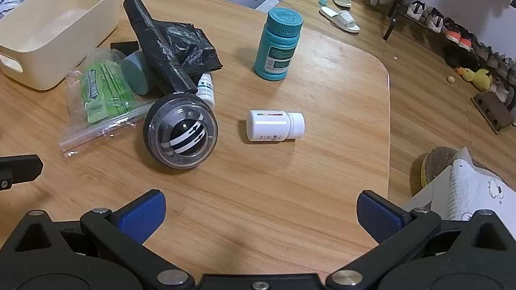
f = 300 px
If the two objects switched spots, which would shift left in the camera's view, the gyro ball at (181, 134) or the white pill bottle at (275, 126)?
=> The white pill bottle
In the camera's view, which way would the white pill bottle at (275, 126) need to slide to line up with the gyro ball at (181, 134): left or right?
=> Left
Which way would a fan aimed from the black bag roll at (157, 44) at the teal bottle at (279, 44) push the air, right or left as seen by the camera?
=> Right
